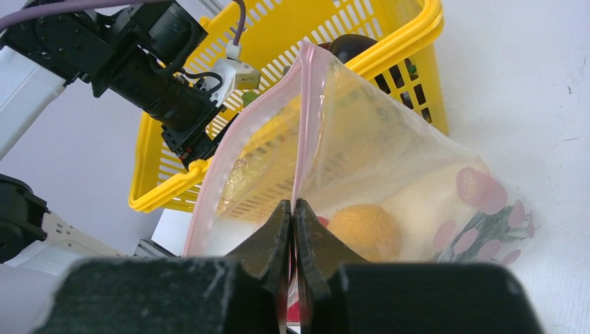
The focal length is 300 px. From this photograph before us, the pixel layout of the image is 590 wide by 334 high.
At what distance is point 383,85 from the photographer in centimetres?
32.0

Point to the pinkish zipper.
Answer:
(306, 105)

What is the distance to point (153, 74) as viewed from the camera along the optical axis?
1.098 ft

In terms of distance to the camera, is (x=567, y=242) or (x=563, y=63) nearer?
(x=567, y=242)

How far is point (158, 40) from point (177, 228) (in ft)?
1.905

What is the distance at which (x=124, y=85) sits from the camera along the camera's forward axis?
0.322 meters

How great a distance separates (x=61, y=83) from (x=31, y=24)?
2.08 inches

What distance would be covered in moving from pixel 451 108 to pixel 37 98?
511mm

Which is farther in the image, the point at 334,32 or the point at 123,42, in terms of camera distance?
the point at 334,32

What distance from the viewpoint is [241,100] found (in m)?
0.672

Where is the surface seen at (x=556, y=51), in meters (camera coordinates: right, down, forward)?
(0.350, -0.159, 0.403)

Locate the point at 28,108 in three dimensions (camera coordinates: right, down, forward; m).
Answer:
(-0.254, -0.059, 0.290)

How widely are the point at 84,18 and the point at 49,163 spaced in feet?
1.864

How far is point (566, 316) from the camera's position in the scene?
303 mm

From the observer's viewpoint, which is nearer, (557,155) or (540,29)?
(557,155)

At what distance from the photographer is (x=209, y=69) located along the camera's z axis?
60.6 centimetres

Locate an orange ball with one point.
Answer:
(366, 229)

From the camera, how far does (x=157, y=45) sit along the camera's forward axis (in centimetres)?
31.5

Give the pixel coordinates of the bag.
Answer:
(417, 139)

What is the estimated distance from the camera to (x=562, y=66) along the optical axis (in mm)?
392
